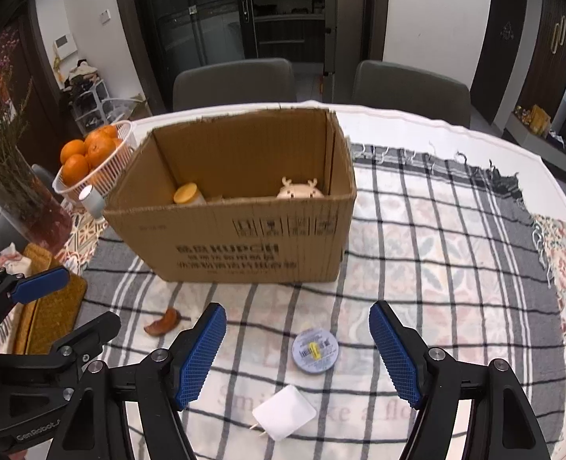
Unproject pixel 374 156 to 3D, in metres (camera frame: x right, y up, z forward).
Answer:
(0.170, 0.139, 0.421)

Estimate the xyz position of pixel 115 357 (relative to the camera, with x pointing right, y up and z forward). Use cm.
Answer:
(-23.6, -17.2, 24.4)

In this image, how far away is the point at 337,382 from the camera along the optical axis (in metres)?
0.220

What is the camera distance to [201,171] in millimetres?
325

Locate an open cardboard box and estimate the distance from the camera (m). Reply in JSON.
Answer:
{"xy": [253, 242], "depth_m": 0.209}

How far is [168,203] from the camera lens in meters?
0.320

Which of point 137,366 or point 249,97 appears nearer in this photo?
point 137,366

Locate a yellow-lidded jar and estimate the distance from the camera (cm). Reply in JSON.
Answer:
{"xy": [186, 194], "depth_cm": 32.6}

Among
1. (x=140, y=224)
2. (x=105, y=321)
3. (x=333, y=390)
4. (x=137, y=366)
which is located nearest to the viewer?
(x=137, y=366)

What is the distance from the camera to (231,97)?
59.7 centimetres

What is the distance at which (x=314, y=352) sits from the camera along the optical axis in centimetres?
22.6

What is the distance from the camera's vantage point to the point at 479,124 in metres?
1.885

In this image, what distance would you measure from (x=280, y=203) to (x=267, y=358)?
0.177 m

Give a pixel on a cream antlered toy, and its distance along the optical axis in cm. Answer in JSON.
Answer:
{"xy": [299, 191], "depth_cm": 31.0}

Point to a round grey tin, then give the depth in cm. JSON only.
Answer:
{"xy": [315, 350], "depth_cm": 22.8}

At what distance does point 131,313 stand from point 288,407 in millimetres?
245

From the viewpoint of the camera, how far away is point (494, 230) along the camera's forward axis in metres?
0.305

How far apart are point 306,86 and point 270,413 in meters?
2.773

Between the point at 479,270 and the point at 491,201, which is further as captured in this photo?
the point at 491,201

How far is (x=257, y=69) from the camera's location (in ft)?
1.787

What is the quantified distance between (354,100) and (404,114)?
0.142 meters

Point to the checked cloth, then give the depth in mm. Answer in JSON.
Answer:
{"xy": [451, 246], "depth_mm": 299}
